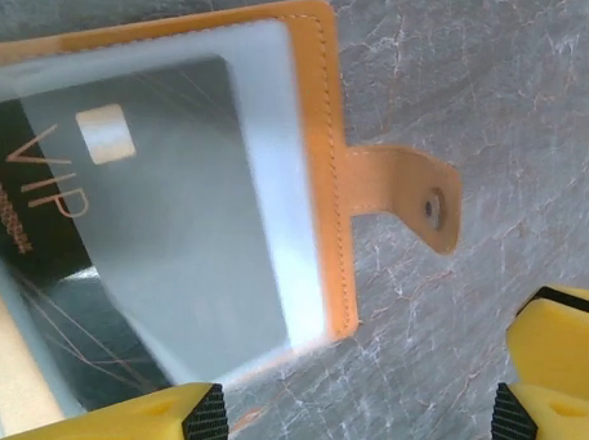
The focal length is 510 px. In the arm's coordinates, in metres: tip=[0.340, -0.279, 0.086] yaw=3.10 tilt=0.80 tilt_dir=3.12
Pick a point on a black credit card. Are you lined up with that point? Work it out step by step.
Black credit card: at (62, 198)
Spot straight below the gripper: (194, 286)
Offset right in the picture ≈ -0.025 m
Offset up in the picture ≈ 0.033 m
Picture right, in the arm's axes = (cos(yaw), sin(yaw)) = (cos(3.10), sin(3.10)) = (-0.999, 0.042)
Picture up, in the arm's axes = (-sin(yaw), cos(yaw)) = (-0.042, -0.999)
Move = offset right × picture right + offset up × picture up = -0.025 × (-0.999, 0.042) + 0.033 × (-0.042, -0.999) = (0.024, -0.034) m
Target = tip + move = (0.340, -0.279) + (0.024, -0.034) = (0.364, -0.313) m
Length of the move = √(0.024² + (-0.034)²) = 0.042 m
Lined up (within 0.02 m)? 0.042 ≥ 0.02, so no
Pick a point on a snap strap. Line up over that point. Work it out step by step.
Snap strap: at (404, 192)
Spot straight below the gripper: (194, 286)
Offset right in the picture ≈ 0.077 m
Offset up in the picture ≈ 0.005 m
Picture right, in the arm's axes = (cos(yaw), sin(yaw)) = (cos(3.10), sin(3.10)) = (-0.999, 0.042)
Picture up, in the arm's axes = (-sin(yaw), cos(yaw)) = (-0.042, -0.999)
Move = offset right × picture right + offset up × picture up = 0.077 × (-0.999, 0.042) + 0.005 × (-0.042, -0.999) = (-0.077, -0.002) m
Target = tip + move = (0.340, -0.279) + (-0.077, -0.002) = (0.263, -0.281) m
Length of the move = √((-0.077)² + (-0.002)²) = 0.077 m
Lined up before the move (within 0.02 m)? 0.077 ≥ 0.02, so no
